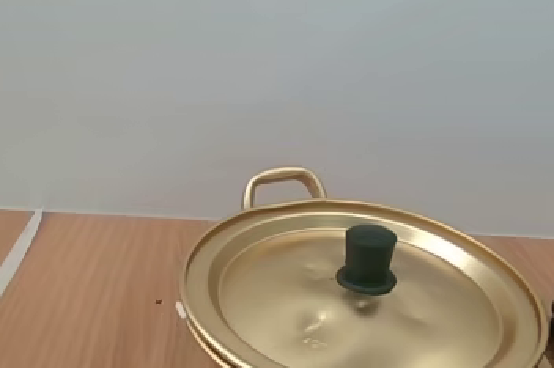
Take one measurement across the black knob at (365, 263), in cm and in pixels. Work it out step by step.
Real span ≈ 3.3 cm
Endpoints: (365, 224), (365, 294)
Span in pixels = 294 - 224 = 70 px
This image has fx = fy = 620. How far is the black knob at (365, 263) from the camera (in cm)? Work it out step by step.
Depth = focal length × real span / span in pixels = 620 × 3.3 / 70 = 29.2 cm
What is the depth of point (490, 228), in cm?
51.7
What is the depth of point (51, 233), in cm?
46.4
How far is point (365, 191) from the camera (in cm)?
49.6
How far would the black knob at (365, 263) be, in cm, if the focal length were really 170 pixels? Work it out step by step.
Depth = focal length × real span / span in pixels = 170 × 3.3 / 70 = 8.0 cm
